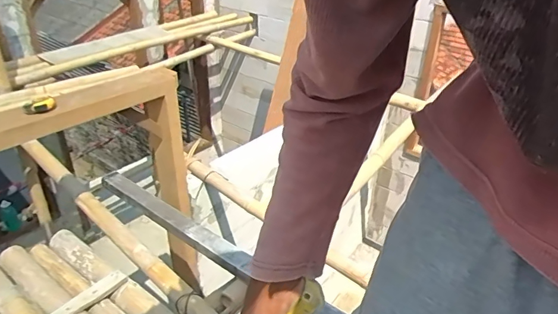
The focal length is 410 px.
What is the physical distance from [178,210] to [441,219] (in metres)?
1.42

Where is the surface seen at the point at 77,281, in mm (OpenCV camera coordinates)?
(-564, 349, 1162)

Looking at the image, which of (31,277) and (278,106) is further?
(278,106)

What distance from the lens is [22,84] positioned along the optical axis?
7.307 ft

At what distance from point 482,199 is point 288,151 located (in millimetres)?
175

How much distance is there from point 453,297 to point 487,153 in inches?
4.74

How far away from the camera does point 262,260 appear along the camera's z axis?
411mm

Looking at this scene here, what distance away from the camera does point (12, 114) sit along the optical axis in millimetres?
1131

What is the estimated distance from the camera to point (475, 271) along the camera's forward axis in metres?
0.32

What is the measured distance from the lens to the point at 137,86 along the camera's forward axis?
1.36 m

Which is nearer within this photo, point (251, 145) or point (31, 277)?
point (31, 277)

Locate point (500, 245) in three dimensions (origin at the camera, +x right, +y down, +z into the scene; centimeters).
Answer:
(16.5, 6.6, 30.9)

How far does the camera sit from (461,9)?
185 mm

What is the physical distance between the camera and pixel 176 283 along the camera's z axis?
1.17 m

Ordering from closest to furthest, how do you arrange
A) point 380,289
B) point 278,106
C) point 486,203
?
point 486,203, point 380,289, point 278,106

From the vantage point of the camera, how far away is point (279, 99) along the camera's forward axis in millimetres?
2531

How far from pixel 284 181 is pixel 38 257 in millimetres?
1094

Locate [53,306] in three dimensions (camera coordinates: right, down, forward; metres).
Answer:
(-0.607, 0.402, 1.116)

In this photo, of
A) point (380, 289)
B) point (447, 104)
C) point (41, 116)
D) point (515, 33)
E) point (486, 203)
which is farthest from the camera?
point (41, 116)

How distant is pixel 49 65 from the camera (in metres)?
2.46

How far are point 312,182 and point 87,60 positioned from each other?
2484 millimetres

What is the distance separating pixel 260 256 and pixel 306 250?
45 mm

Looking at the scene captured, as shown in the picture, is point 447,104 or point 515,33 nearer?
point 515,33
